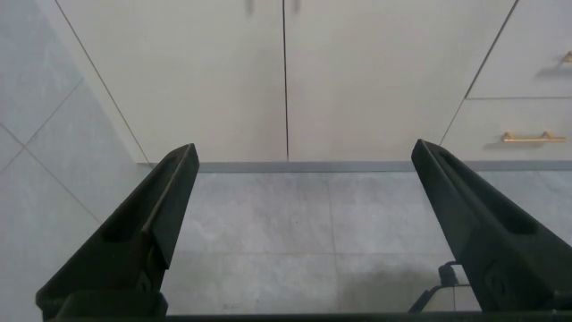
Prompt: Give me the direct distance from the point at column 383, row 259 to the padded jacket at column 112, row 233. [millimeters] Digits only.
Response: Can't see any padded jacket.

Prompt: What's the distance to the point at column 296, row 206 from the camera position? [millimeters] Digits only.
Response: 920

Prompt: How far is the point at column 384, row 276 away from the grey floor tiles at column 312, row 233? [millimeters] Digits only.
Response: 226

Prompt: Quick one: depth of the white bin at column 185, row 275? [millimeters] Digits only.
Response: Not in view.

